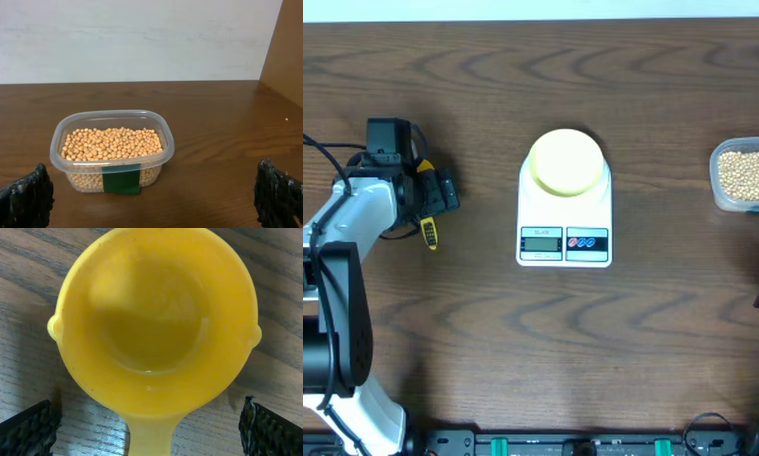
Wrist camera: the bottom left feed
the yellow scoop near (155, 336) offset above or below gripper aim (wrist camera) (cm): 3.3 up
the yellow scoop near (155, 336) distance along gripper axis (cm): 1.5
hand lateral shift for the yellow scoop near (155, 336) (cm): 0.3 right
